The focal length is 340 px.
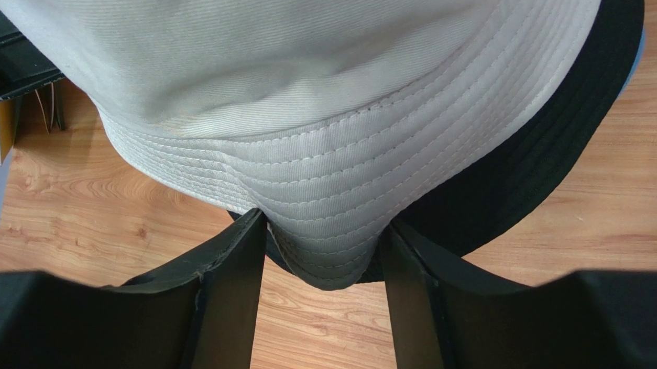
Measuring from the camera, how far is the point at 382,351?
28.2cm

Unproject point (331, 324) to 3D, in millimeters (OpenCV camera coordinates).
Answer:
(3, 125, 303)

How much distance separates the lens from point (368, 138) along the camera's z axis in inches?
3.65

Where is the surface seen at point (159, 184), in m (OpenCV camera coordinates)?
(-0.209, 0.000, 0.413)

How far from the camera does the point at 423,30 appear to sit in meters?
0.082

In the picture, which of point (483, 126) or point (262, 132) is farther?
point (483, 126)

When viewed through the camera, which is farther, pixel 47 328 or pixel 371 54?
pixel 371 54

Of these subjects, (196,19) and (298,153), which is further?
(298,153)

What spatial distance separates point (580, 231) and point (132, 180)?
0.476 m

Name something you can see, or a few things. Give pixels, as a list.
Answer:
- black brim [530, 153]

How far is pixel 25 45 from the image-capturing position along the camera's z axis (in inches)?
6.86

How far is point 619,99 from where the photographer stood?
0.237 m

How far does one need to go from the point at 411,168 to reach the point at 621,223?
0.705 ft

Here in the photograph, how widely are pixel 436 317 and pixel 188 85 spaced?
85 millimetres

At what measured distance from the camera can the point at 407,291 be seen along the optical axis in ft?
0.345

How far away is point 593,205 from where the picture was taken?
23.6 cm

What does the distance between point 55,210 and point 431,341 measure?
23.59 inches

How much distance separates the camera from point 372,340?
28.6cm
